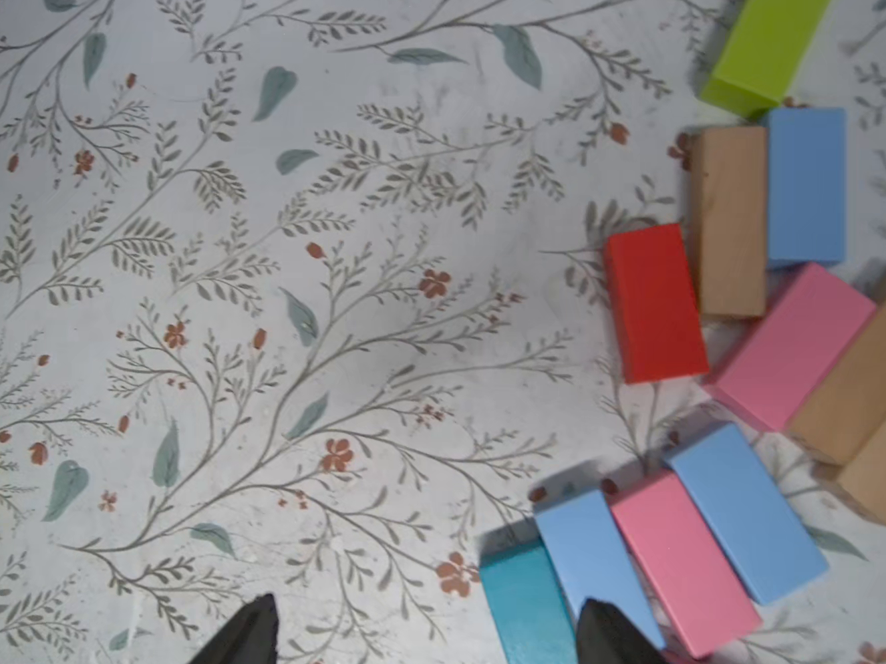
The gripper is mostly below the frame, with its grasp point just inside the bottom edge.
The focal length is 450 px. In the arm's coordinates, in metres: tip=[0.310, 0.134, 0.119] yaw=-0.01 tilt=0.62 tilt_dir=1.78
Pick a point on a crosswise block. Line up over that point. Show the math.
Crosswise block: pixel (516, 574)
Where the gripper would land: (474, 527)
Error right in the image: about 0.018 m
Error up in the image: about -0.015 m
Image right, in the arm's axes = (cos(yaw), sin(yaw)) = (cos(-0.01), sin(-0.01)) = (1.000, -0.010)
Image up, in the arm's axes = (-sin(yaw), cos(yaw)) = (0.010, 1.000)
Move = error right * image right + error up * image up = 0.018 * (1.000, -0.010) + (-0.015) * (0.010, 1.000) = (0.018, -0.015) m
Target = tip + move = (0.310, 0.134) + (0.018, -0.015) = (0.328, 0.119) m
Distance to move = sqrt(0.018^2 + (-0.015)^2) = 0.023 m
Lined up already (within 0.02 m)? 0.023 >= 0.02, so no
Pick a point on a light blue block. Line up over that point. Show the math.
Light blue block: pixel (775, 558)
Where the gripper would land: (474, 527)
Error right in the image: about 0.116 m
Error up in the image: about -0.004 m
Image right, in the arm's axes = (cos(yaw), sin(yaw)) = (cos(-0.01), sin(-0.01)) = (1.000, -0.010)
Image up, in the arm's axes = (-sin(yaw), cos(yaw)) = (0.010, 1.000)
Move = error right * image right + error up * image up = 0.116 * (1.000, -0.010) + (-0.004) * (0.010, 1.000) = (0.116, -0.005) m
Target = tip + move = (0.310, 0.134) + (0.116, -0.005) = (0.426, 0.129) m
Distance to move = sqrt(0.116^2 + (-0.005)^2) = 0.116 m
Lined up already (within 0.02 m)? 0.116 >= 0.02, so no
